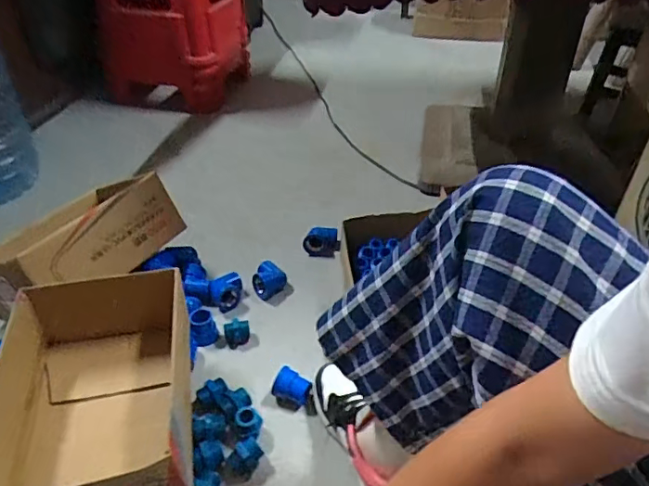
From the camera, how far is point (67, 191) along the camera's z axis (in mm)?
1423

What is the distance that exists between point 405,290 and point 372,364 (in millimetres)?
96

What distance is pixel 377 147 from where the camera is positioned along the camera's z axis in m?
1.418

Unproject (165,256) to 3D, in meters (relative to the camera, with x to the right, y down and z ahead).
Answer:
(-0.308, 0.026, 1.014)

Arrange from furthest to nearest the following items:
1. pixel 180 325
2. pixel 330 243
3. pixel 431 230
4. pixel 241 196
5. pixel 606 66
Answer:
pixel 606 66
pixel 241 196
pixel 330 243
pixel 180 325
pixel 431 230

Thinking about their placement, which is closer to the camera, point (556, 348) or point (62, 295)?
point (556, 348)

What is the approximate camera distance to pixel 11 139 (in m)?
1.249

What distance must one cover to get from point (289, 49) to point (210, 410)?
1860 millimetres

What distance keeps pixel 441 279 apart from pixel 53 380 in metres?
0.590

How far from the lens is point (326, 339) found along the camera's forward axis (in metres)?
0.585

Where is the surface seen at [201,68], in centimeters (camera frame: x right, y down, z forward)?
(-39.8, -56.4, 168.2)

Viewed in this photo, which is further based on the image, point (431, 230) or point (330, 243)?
point (330, 243)

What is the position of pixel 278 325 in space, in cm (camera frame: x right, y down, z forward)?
(-8.5, 15.1, 96.1)

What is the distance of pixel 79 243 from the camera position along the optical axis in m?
0.837

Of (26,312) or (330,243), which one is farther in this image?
(330,243)

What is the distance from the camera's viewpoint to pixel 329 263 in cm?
107.8

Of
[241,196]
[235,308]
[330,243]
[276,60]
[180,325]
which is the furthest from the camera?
[276,60]

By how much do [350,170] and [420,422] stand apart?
0.911m

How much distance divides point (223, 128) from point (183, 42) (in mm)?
376

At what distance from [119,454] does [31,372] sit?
177mm

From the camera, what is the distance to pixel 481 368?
39.4cm

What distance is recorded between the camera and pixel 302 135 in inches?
54.79

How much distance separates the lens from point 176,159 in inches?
54.11
